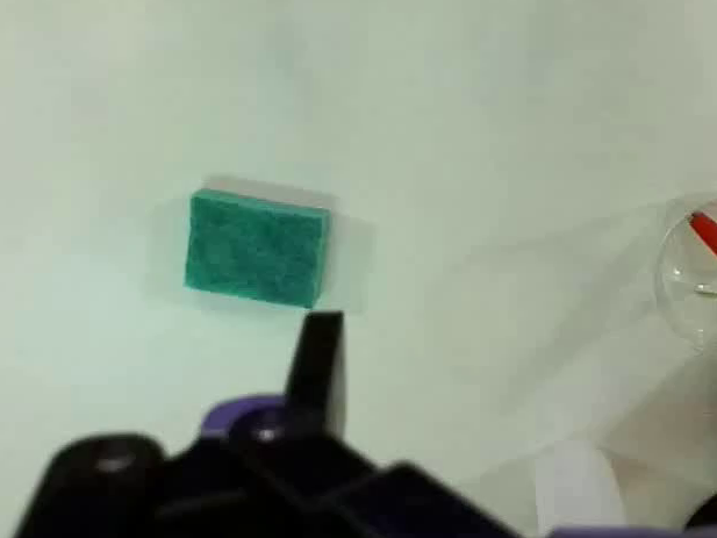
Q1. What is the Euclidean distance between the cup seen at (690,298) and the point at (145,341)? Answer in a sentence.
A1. From the cup seen at (690,298) to the point at (145,341) it is 35.1 cm.

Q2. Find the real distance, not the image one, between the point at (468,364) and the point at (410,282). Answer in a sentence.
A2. Measured in 3D, the distance from the point at (468,364) to the point at (410,282) is 6.7 cm.

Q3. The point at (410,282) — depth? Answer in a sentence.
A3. From where the picture was taken, the point at (410,282) is about 53.8 cm away.

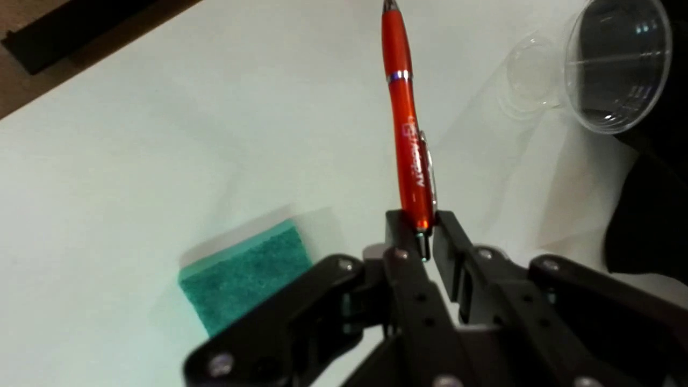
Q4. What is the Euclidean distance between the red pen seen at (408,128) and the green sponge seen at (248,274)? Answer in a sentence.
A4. From the red pen seen at (408,128) to the green sponge seen at (248,274) it is 16.1 cm.

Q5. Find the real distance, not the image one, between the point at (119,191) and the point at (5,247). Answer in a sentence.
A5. Measured in 3D, the distance from the point at (119,191) to the point at (5,247) is 7.0 cm.

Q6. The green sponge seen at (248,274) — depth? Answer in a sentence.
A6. From where the picture was taken, the green sponge seen at (248,274) is about 26.8 cm away.

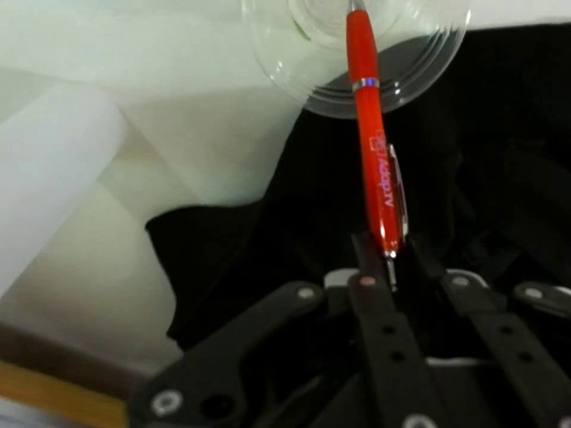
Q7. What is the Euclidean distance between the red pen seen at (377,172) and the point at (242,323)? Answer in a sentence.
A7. From the red pen seen at (377,172) to the point at (242,323) it is 8.5 cm.

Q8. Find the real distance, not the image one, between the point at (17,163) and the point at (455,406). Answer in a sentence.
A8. Measured in 3D, the distance from the point at (17,163) to the point at (455,406) is 20.9 cm.

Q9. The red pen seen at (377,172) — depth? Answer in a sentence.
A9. From where the picture was taken, the red pen seen at (377,172) is about 16.5 cm away.

